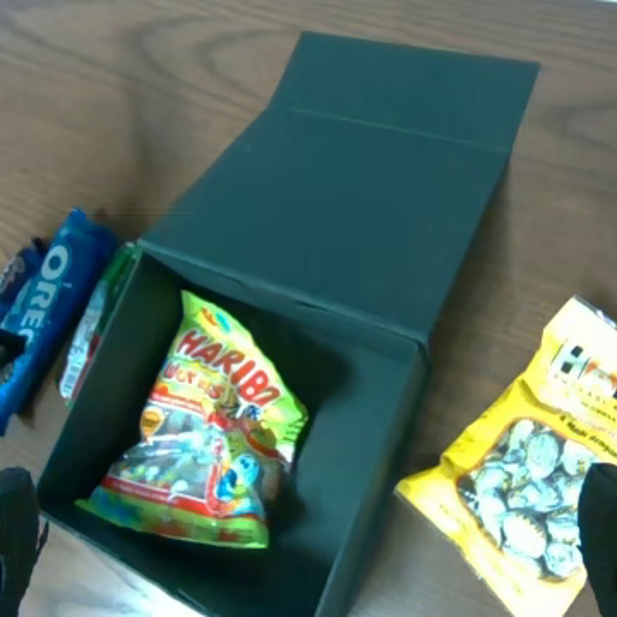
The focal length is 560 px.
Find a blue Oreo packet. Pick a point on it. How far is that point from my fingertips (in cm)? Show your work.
Where the fingertips would meet: pixel (298, 510), depth ≈ 9.5 cm
Blue Oreo packet: pixel (52, 299), depth ≈ 43.9 cm
Ahead = object depth - fingertip depth = 43.9 - 9.5 = 34.4 cm
Right of the fingertips ≈ -19.6 cm
Down from the fingertips ≈ -4.0 cm
Straight-line distance = √(ahead² + right² + down²) = √(34.4² + (-19.6)² + (-4.0)²) = 39.8 cm
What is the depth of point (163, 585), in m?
0.310
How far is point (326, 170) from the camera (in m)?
0.404
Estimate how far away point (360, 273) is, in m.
0.335
